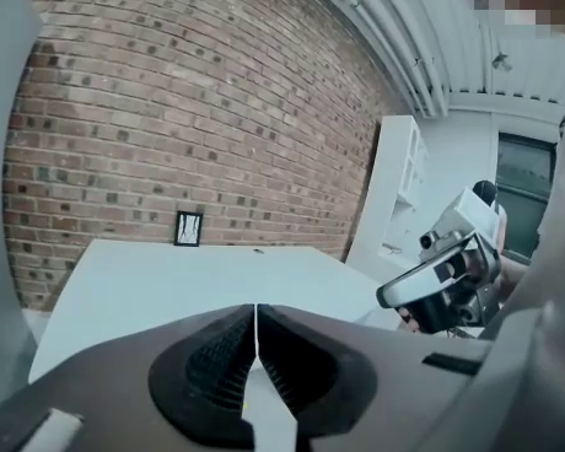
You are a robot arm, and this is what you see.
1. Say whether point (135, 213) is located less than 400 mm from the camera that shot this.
no
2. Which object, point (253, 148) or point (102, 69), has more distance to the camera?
point (253, 148)
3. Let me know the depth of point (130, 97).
roughly 439 mm
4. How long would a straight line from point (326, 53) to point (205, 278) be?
roughly 1436 mm
